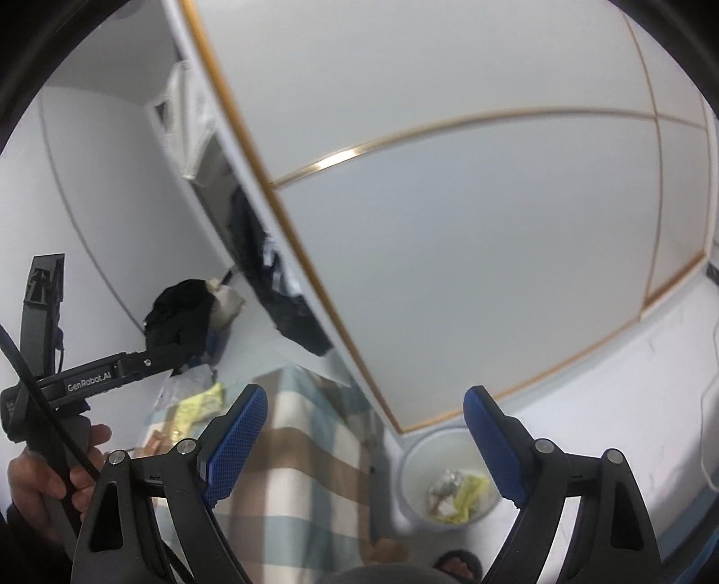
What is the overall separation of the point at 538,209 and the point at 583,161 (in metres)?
0.12

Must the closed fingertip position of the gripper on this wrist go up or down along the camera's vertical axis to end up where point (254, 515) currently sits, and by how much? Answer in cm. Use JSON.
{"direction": "down", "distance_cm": 20.3}

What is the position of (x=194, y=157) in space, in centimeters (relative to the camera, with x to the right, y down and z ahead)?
(-32.8, -29.4, 39.1)

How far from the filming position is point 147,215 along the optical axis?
1.45 meters

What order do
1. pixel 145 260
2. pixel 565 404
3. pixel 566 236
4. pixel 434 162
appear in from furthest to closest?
pixel 145 260
pixel 565 404
pixel 566 236
pixel 434 162

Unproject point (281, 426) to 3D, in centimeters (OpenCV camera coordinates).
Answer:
(-11.4, 15.4, 33.7)

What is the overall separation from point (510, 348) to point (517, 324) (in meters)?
0.06

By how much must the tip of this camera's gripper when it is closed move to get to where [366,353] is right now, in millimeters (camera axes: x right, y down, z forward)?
(-3, 29, 302)

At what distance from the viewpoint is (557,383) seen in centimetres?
58.2

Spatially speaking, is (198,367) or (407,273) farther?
(198,367)

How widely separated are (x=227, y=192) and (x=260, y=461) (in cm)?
251.5

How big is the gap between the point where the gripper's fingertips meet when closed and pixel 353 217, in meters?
0.23

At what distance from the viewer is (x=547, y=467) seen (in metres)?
0.06

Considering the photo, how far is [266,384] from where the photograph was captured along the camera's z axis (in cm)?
41.6

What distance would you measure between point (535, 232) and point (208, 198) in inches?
104.67

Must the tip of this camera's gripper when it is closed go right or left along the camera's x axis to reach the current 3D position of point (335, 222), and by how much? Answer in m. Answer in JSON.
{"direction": "left", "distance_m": 0.037}

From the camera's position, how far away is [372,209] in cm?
30.7

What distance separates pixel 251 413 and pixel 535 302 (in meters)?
0.47

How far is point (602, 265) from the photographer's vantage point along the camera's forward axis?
38.9cm

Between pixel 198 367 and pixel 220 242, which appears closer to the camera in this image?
pixel 198 367

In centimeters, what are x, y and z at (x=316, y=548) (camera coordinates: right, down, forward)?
(-5.9, 27.6, 23.2)

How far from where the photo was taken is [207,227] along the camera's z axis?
223.2 cm

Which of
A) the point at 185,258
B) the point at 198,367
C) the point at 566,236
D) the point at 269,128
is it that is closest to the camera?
the point at 269,128

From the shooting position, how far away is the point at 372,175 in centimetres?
28.4

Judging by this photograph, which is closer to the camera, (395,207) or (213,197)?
(395,207)

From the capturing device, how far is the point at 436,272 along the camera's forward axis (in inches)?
14.35

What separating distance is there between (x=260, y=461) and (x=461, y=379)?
15.11 inches
